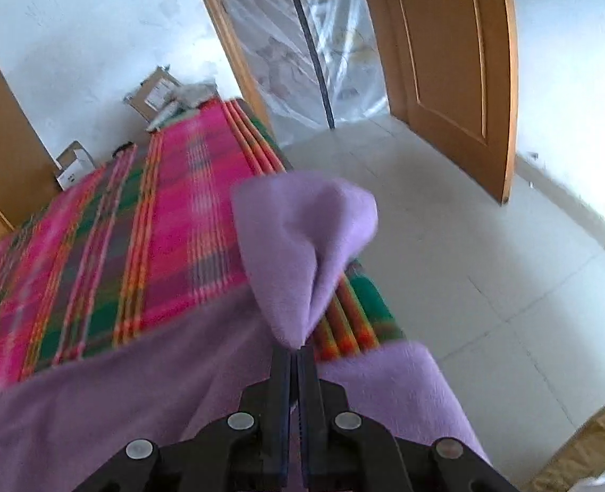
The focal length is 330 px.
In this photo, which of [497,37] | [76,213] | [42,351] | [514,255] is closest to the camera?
[42,351]

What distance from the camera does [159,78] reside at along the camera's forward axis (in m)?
1.106

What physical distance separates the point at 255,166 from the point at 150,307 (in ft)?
0.597

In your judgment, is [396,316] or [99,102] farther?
[99,102]

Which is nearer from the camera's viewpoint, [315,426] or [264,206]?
[315,426]

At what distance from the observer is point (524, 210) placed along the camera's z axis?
1.095 m

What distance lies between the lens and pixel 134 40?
3.462ft

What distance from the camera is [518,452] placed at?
56.1 centimetres

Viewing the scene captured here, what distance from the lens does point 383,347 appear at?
15.8cm

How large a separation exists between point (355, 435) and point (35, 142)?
1697 mm

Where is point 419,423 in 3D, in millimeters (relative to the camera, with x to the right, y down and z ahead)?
(52, 77, 122)

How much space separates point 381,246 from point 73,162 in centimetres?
137.1

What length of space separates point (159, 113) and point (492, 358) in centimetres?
142.8

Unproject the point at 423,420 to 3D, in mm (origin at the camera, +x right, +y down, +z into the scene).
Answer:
(54, 76, 122)

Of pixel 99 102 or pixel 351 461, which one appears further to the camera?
pixel 99 102

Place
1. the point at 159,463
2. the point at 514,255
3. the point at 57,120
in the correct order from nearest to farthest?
1. the point at 159,463
2. the point at 514,255
3. the point at 57,120

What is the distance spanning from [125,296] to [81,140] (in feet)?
4.710

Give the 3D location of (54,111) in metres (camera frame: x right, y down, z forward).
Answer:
(-1.125, -0.645, 1.088)

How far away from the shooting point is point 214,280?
22.7cm

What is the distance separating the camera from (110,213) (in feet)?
1.237

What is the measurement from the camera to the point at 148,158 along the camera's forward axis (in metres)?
0.481

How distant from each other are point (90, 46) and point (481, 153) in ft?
5.622

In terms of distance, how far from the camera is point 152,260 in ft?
0.881
